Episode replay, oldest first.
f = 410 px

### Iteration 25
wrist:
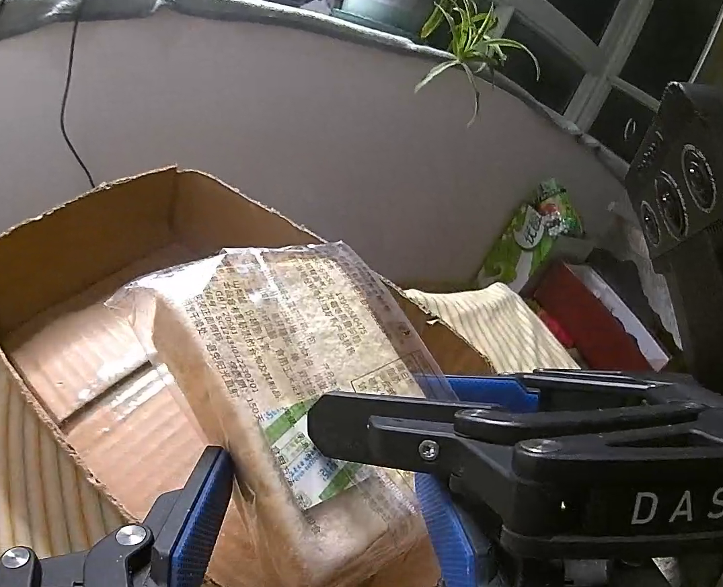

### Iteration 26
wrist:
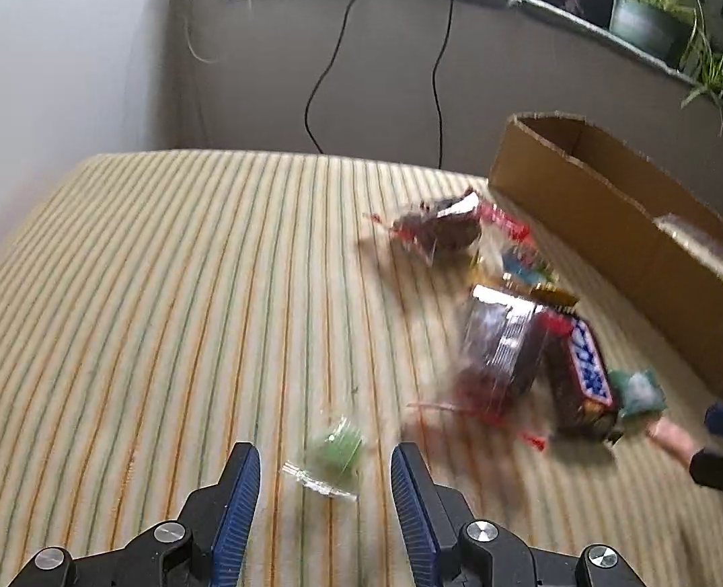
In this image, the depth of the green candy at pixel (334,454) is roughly 0.14 metres.
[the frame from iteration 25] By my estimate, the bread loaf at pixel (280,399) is 0.11 metres from the camera.
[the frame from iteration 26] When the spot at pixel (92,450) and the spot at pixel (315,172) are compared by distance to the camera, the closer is the spot at pixel (92,450).
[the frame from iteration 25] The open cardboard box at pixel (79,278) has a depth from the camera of 0.22 metres.
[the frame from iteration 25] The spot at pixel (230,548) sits 0.15 metres from the camera.
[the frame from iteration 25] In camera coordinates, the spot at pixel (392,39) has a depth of 0.47 metres.
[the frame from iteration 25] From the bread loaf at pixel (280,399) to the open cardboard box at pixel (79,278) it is 0.19 metres.
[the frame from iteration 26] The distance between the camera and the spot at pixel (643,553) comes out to 0.12 metres.
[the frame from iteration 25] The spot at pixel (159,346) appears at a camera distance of 0.11 metres.
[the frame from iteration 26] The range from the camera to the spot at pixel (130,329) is 0.16 metres.
